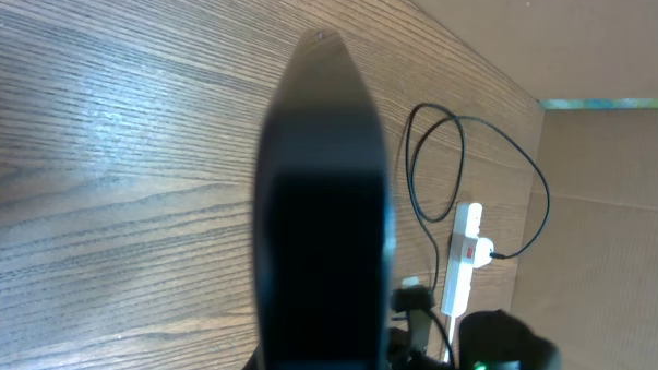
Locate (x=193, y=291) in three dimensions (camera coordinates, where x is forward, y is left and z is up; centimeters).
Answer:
(30.4, 11.8, -9.3)

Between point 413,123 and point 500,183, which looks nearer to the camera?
point 413,123

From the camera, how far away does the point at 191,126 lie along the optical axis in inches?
11.25

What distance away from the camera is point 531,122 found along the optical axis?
848mm

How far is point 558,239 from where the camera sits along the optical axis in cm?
86.3

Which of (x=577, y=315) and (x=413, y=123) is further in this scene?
(x=577, y=315)

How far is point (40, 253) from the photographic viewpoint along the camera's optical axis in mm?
226

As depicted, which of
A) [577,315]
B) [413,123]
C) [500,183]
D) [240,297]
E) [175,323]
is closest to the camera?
[175,323]

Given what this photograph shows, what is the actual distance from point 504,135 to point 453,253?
0.29 m

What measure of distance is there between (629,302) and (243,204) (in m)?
0.87

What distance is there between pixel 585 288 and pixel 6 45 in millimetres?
1042

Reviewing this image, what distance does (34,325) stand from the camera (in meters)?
0.23

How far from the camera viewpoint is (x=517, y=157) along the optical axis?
0.81 meters

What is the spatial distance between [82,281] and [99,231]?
1.42 inches

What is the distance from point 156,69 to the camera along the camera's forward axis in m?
0.26

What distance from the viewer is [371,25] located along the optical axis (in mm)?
418

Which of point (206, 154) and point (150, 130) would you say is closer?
point (150, 130)

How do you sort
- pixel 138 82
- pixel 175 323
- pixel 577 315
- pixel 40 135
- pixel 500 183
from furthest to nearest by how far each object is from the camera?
pixel 577 315
pixel 500 183
pixel 175 323
pixel 138 82
pixel 40 135

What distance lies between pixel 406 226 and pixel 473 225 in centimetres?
17.4

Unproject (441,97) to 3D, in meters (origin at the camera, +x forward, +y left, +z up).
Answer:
(0.548, -0.172, 0.134)

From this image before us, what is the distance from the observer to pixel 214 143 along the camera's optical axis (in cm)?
30.1

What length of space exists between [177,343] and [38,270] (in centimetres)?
12.4

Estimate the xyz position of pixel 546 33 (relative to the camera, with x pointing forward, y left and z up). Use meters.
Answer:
(0.513, -0.312, 0.218)
